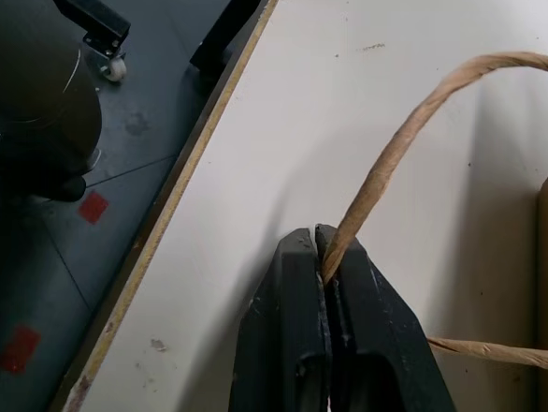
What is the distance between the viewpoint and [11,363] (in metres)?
0.632

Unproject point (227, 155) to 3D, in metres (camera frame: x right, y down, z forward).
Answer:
(-0.012, -0.013, 0.100)

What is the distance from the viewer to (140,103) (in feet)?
2.866

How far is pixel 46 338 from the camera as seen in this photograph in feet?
2.188

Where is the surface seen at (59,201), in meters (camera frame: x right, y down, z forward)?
(-0.425, -0.008, 0.727)

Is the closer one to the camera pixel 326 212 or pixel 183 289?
pixel 183 289

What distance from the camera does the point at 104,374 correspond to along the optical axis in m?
0.072

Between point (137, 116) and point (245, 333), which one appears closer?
point (245, 333)

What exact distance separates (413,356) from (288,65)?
95mm

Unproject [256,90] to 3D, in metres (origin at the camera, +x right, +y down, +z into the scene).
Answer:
(-0.005, -0.035, 0.111)

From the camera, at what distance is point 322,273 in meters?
0.073

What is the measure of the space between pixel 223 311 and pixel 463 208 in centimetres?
10.8

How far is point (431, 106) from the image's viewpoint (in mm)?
71

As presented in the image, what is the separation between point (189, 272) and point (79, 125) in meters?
0.302

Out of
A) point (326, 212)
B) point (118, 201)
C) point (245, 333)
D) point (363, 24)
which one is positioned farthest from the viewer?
point (118, 201)

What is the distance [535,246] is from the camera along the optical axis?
0.552 ft

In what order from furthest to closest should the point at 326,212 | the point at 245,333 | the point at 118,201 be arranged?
the point at 118,201 > the point at 326,212 > the point at 245,333

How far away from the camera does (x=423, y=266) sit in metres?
0.124

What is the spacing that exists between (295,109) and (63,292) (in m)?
0.735

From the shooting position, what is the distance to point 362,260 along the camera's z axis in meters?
0.076

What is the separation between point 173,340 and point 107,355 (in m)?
0.014

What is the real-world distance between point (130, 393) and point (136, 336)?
0.011m

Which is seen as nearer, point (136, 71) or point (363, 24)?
point (363, 24)
